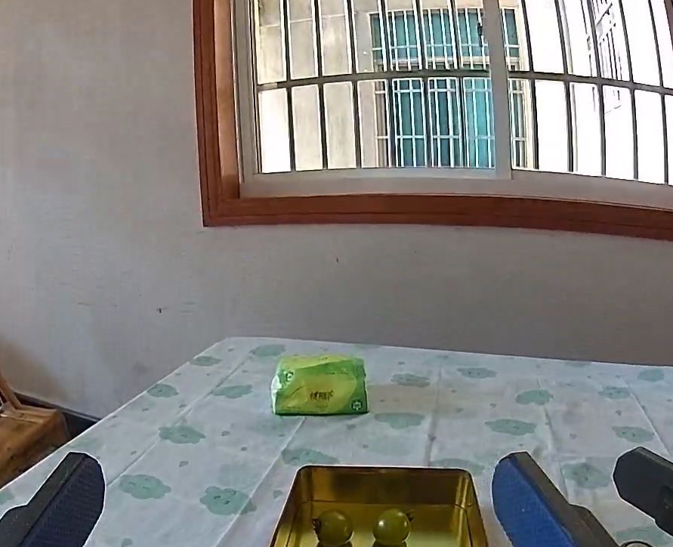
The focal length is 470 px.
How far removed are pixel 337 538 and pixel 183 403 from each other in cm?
38.9

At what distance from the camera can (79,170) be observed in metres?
1.340

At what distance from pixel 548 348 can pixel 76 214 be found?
57.66 inches

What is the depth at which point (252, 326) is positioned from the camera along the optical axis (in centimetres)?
124.4

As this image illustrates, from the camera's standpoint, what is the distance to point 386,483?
434 mm

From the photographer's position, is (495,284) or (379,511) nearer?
(379,511)

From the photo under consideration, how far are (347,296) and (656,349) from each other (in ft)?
2.602

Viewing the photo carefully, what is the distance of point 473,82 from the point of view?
1.167 meters

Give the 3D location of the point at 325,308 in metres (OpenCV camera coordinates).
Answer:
(-0.028, 0.088, 1.170)

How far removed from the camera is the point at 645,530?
0.352m

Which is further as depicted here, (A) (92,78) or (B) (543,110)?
(A) (92,78)

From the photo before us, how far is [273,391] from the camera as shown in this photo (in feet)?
2.116

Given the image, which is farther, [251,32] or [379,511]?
[251,32]

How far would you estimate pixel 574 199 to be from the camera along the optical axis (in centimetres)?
99.9

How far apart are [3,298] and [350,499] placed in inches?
72.20

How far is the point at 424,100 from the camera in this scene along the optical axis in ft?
4.007

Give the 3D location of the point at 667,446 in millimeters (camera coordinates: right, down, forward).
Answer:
(464, 219, 490)
